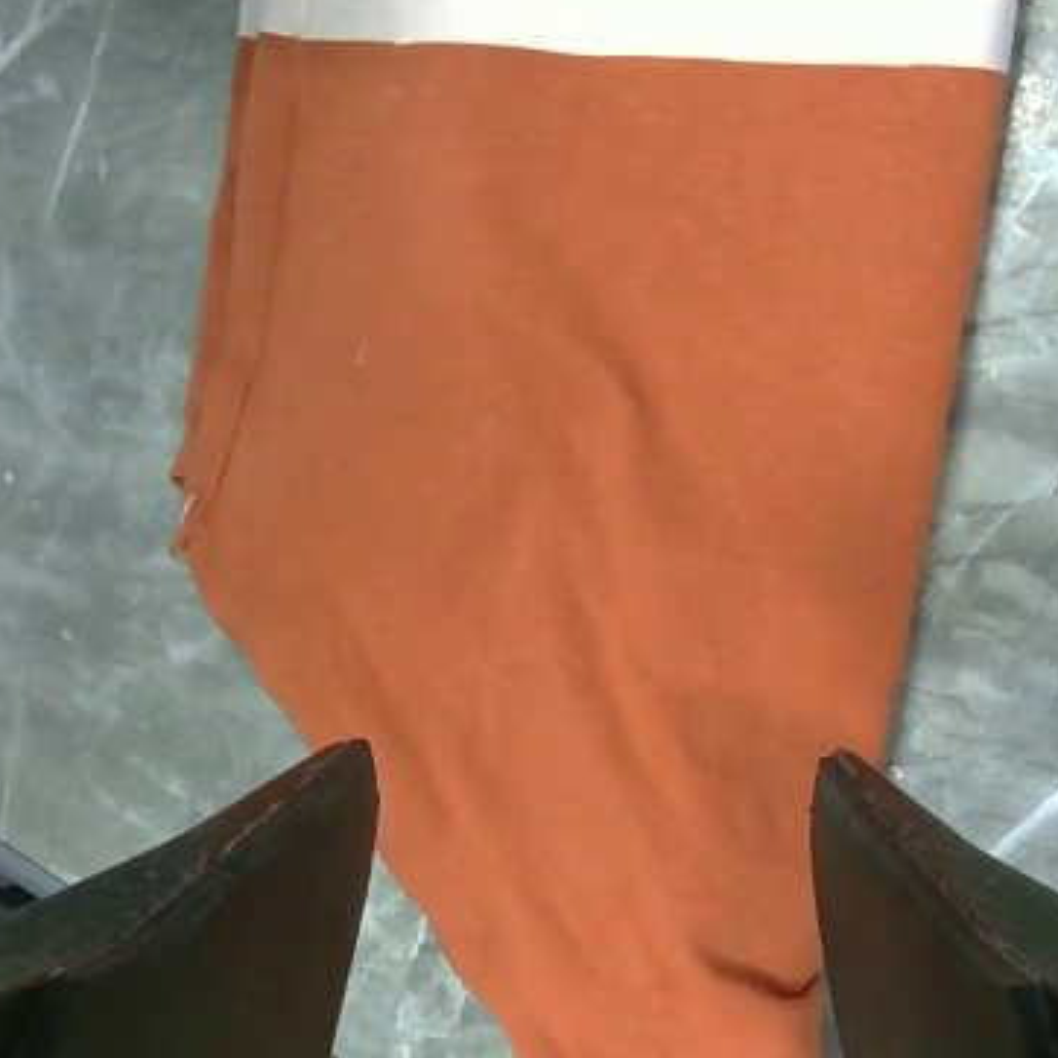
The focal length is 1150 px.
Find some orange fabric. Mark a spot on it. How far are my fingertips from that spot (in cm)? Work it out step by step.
Where the fingertips would meet: pixel (586, 777), depth ≈ 14.9 cm
Orange fabric: pixel (577, 355), depth ≈ 22.2 cm
Forward = object depth - fingertip depth = 22.2 - 14.9 = 7.3 cm
Right of the fingertips ≈ -0.4 cm
Down from the fingertips ≈ -7.2 cm
Total distance = √(forward² + right² + down²) = √(7.3² + (-0.4)² + (-7.2)²) = 10.3 cm
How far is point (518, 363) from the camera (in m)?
0.228
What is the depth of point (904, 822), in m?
0.114
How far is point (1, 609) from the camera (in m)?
0.322
